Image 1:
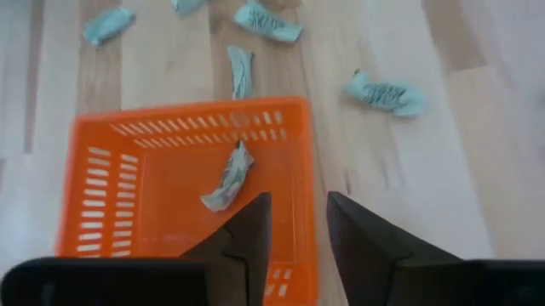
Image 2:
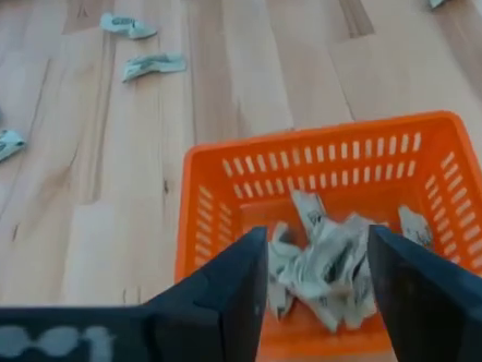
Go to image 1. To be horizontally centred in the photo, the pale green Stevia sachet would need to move right.
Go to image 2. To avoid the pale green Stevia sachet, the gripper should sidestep right.
